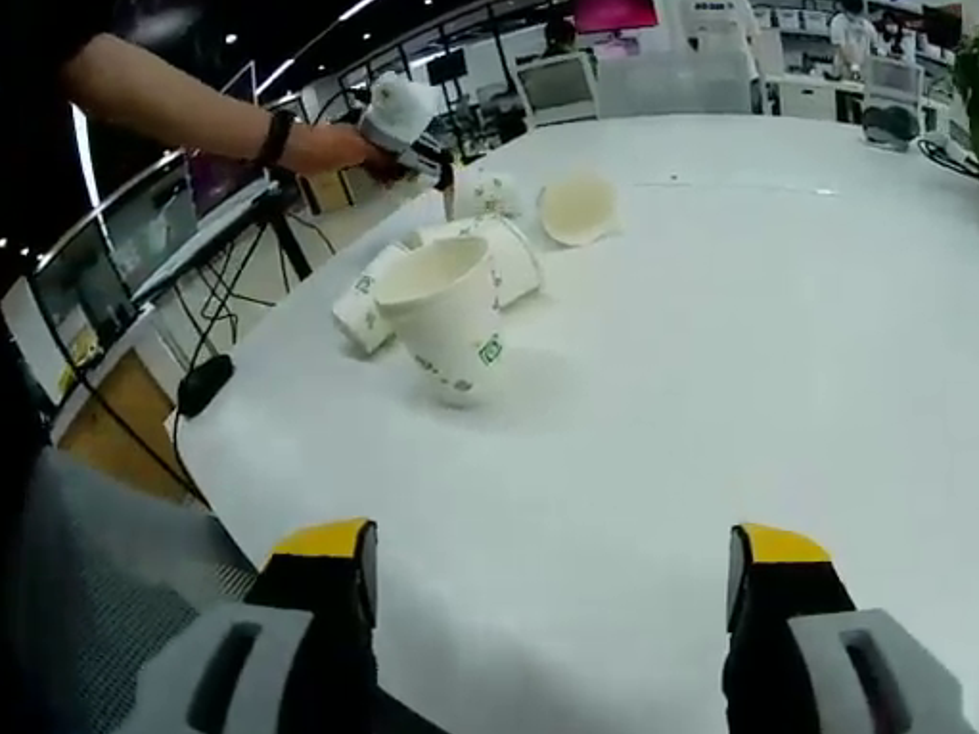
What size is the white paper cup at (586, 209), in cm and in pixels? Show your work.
Physical size ≈ 7.6 cm
Edges: (541, 209), (615, 209)
Apparent size = 615 − 541 = 74 px
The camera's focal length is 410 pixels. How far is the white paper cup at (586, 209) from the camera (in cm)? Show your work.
Distance = focal length × physical size ÷ apparent size = 410 × 7.6 ÷ 74 = 42.1 cm
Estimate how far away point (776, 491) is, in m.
0.16
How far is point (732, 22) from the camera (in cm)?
153.8
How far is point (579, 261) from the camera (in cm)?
38.3
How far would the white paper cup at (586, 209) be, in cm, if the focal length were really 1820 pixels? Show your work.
Distance = focal length × physical size ÷ apparent size = 1820 × 7.6 ÷ 74 = 186.9 cm
